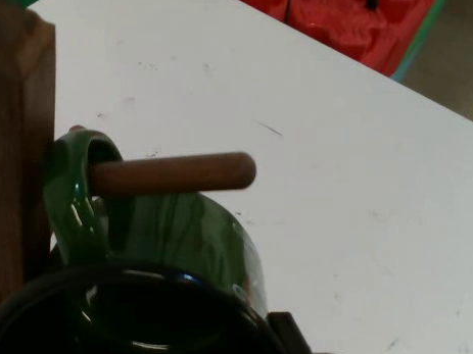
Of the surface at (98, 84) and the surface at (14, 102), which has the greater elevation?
The surface at (14, 102)
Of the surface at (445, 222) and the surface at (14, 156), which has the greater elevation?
The surface at (14, 156)
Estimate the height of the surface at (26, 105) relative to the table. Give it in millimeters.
303 mm
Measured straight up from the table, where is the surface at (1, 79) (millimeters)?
310 mm
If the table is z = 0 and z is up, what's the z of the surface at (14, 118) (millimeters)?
300 mm
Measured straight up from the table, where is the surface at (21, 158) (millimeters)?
286 mm
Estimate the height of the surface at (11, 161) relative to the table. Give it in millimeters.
285 mm
